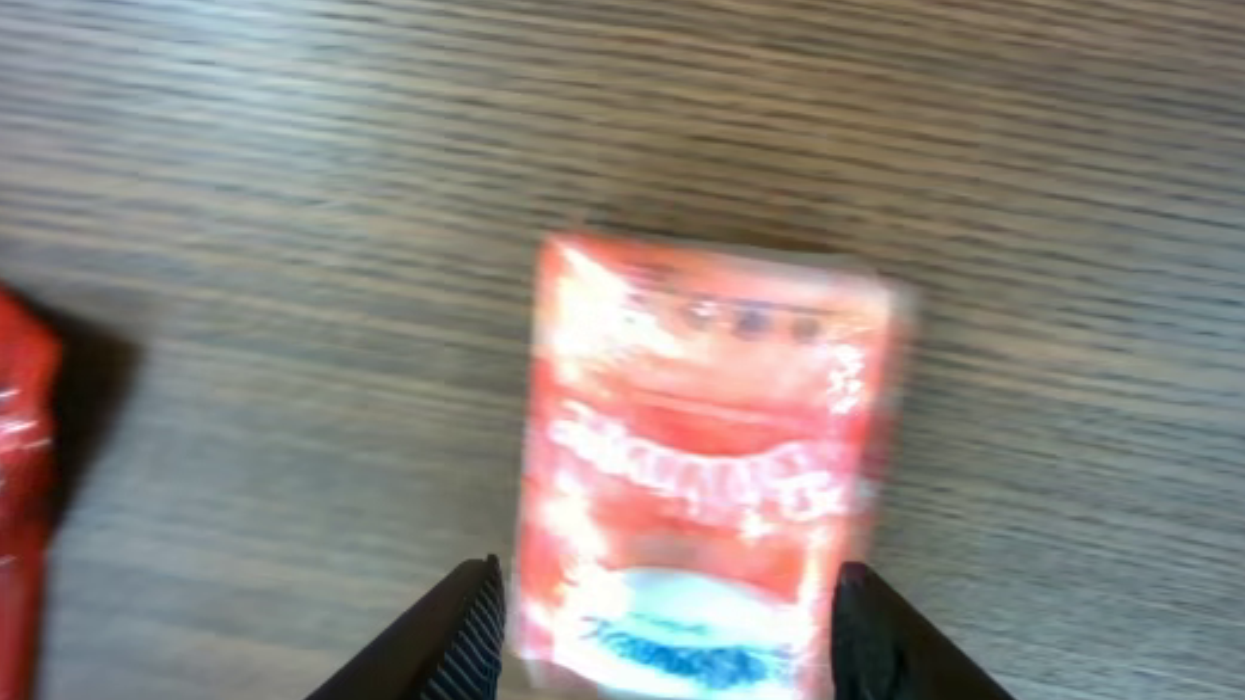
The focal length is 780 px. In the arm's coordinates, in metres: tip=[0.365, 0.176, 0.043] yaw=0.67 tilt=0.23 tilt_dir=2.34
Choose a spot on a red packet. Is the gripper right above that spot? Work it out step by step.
Red packet: at (698, 471)
Spot straight below the gripper: (668, 533)
Gap right in the picture ≈ 0.004 m
Gap up in the picture ≈ 0.010 m
Picture right, in the arm's axes = (cos(yaw), sin(yaw)) = (cos(0.67), sin(0.67)) = (0.784, 0.621)
Picture up, in the arm's axes = (-sin(yaw), cos(yaw)) = (-0.621, 0.784)
Move = gap right · picture right + gap up · picture up = 0.004 · (0.784, 0.621) + 0.010 · (-0.621, 0.784) = (-0.003, 0.010) m
Target = tip + move = (0.365, 0.176) + (-0.003, 0.010) = (0.362, 0.186) m
Length of the move = √((-0.003)² + 0.010²) = 0.010 m
Lined up (within 0.02 m)? 0.010 < 0.02, so yes
